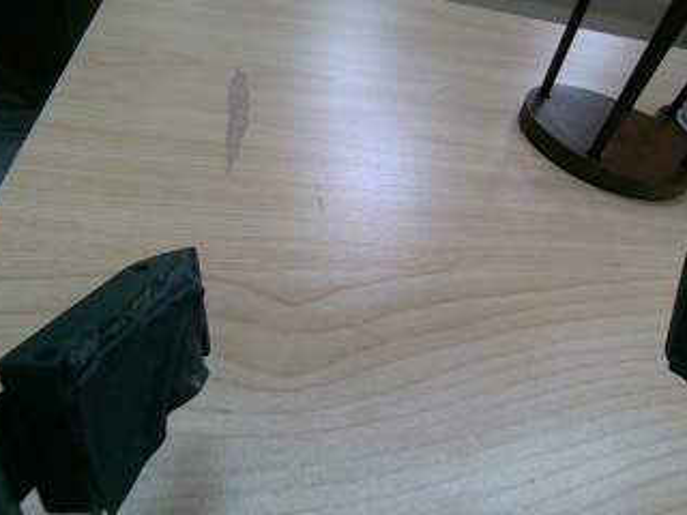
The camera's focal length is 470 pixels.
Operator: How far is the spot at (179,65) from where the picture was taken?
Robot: Around 24.4 cm.
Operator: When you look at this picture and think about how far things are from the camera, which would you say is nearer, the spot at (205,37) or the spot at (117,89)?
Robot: The spot at (117,89).
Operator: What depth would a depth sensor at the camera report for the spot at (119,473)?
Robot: Around 6.7 cm.
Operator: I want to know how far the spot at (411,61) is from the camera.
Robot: Around 30.6 cm.
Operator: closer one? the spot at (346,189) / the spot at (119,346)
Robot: The spot at (119,346).
